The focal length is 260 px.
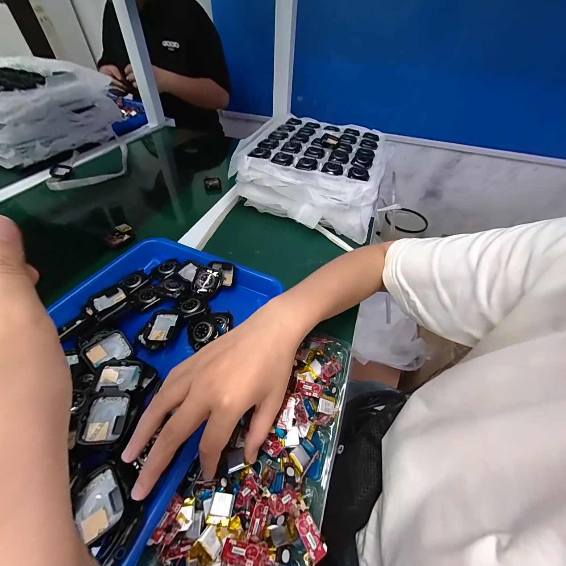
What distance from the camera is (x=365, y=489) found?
0.319m

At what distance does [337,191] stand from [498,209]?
110.9 centimetres

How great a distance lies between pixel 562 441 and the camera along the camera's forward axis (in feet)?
0.508

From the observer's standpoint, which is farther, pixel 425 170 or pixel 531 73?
pixel 425 170

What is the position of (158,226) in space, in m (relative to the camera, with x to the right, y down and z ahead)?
(-0.583, -0.262, 1.199)

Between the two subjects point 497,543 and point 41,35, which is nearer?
point 497,543

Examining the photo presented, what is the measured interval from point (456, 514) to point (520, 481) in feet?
0.195

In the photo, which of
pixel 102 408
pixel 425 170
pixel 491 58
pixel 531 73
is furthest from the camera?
pixel 425 170

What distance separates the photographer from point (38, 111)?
0.568 m

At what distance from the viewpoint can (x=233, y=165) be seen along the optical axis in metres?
0.492

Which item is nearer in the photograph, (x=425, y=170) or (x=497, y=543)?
(x=497, y=543)

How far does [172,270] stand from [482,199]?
1.313 metres

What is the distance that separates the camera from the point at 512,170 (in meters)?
0.995

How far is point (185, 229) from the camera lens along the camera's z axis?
1.225 meters

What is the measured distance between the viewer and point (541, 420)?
0.551ft

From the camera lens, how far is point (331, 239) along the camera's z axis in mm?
484

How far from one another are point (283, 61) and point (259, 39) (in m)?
0.260

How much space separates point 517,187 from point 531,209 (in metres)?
0.150

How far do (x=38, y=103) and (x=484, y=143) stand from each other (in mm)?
1195

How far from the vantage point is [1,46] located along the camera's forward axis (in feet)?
3.698

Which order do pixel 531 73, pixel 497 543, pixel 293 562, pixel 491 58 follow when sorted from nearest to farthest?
pixel 497 543, pixel 293 562, pixel 491 58, pixel 531 73

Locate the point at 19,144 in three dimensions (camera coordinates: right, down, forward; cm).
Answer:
(-58.0, -30.5, 56.4)

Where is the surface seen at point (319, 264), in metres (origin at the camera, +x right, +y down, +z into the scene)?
(0.064, -0.033, 0.451)
